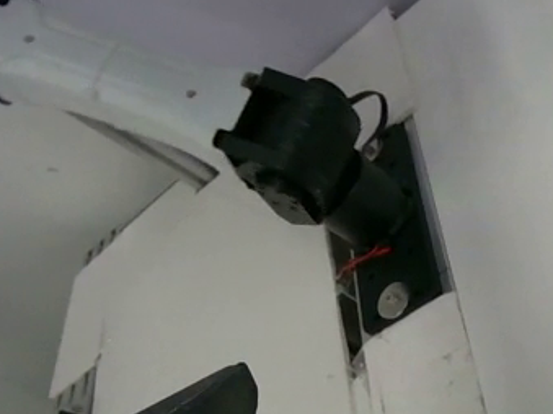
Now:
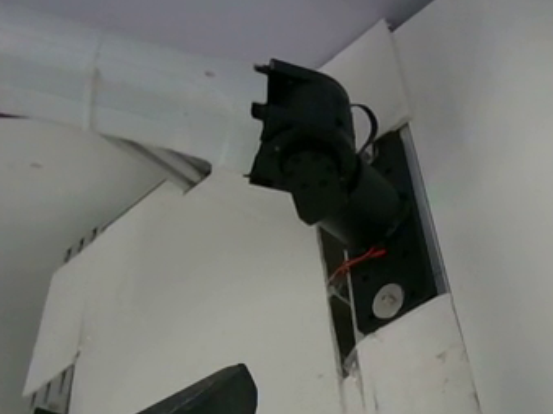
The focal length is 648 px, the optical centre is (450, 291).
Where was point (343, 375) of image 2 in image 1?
[352, 376]
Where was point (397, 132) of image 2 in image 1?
[401, 125]
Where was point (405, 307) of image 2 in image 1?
[410, 306]
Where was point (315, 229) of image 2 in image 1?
[322, 227]
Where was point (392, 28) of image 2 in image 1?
[395, 16]
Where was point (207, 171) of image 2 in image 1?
[216, 171]
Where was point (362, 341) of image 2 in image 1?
[369, 342]
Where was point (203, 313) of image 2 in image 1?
[215, 314]
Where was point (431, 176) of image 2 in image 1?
[436, 169]
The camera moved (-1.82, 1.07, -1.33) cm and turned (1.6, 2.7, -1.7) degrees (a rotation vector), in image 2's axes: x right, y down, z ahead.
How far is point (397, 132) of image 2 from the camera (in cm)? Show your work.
Match in image 1: (401, 125)
Lens distortion: small
Without the rotation = (401, 125) rotated by (-1.6, -2.7, 1.7) degrees = (375, 142)
Parallax in x = 375 - 397 = -22 px
Pixels from centre = 375 - 450 = -75 px
Depth = (focal length * move right - pixels from centre * move ahead) / parallax = (648 * (-1.82) - (-75) * (-1.33)) / (-22) = (-1179.36 - 99.75) / (-22) = -1279.11 / (-22) = 58.1 cm
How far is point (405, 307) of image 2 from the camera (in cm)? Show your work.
Match in image 1: (410, 306)
Lens distortion: small
Without the rotation = (410, 306) rotated by (-1.6, -2.7, 1.7) degrees = (378, 323)
Parallax in x = 378 - 405 = -27 px
Pixels from centre = 378 - 450 = -72 px
Depth = (focal length * move right - pixels from centre * move ahead) / parallax = (648 * (-1.82) - (-72) * (-1.33)) / (-27) = (-1179.36 - 95.76) / (-27) = -1275.12 / (-27) = 47.2 cm
